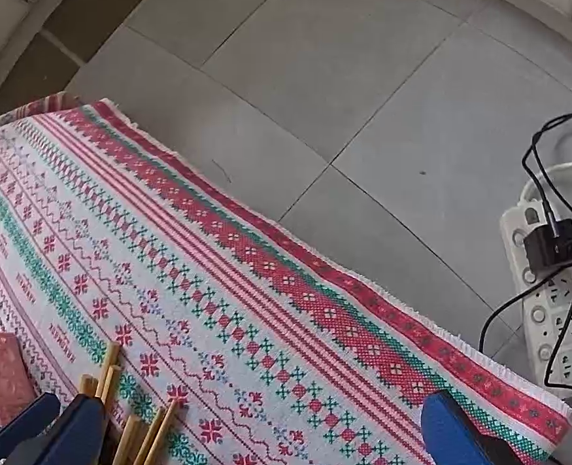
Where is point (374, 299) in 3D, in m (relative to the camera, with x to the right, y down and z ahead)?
(0.048, 0.036, 0.215)

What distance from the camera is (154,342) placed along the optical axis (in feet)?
0.75

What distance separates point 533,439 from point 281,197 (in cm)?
40.9

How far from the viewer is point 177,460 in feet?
0.68

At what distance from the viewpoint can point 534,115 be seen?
0.41 metres

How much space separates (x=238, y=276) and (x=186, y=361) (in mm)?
59

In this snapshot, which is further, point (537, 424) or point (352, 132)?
point (352, 132)

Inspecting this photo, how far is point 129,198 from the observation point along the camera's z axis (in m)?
0.26

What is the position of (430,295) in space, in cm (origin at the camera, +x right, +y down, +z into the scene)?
(15.9, 6.5, 42.0)

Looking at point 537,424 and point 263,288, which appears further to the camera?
point 263,288

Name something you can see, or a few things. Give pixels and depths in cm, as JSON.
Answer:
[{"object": "white power strip", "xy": [555, 307], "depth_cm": 34.4}]

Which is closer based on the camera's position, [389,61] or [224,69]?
[389,61]

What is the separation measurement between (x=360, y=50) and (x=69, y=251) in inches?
17.66

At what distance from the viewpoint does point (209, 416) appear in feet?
0.68

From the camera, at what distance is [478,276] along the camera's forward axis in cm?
40.5

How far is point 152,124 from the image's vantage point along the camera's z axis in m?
0.62

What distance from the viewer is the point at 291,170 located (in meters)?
0.51

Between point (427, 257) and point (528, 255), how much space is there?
11.6 cm
